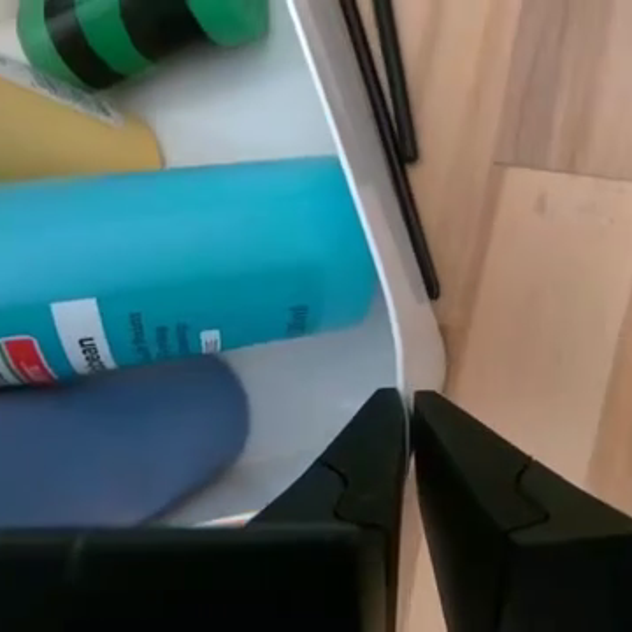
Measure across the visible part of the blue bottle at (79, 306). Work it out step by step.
Real span ≈ 4.4 cm
Opposite edges: (69, 179), (85, 375)
Apparent span = √((85 − 69)² + (375 − 179)²) = 197 px
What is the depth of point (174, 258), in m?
0.122
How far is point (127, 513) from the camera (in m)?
0.138
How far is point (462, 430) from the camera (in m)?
0.085
